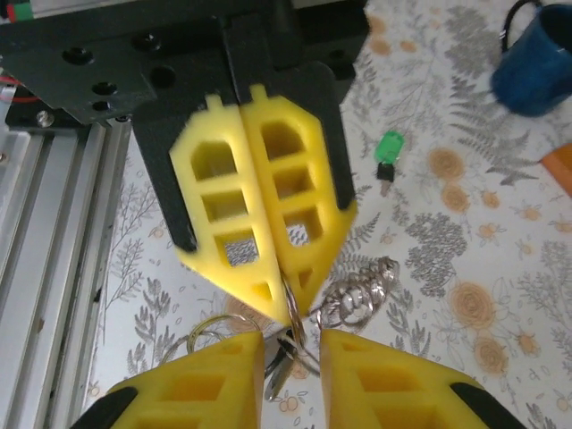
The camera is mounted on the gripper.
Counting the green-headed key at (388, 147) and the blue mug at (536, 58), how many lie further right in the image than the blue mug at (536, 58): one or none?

none

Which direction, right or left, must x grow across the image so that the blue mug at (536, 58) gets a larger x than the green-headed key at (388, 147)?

right

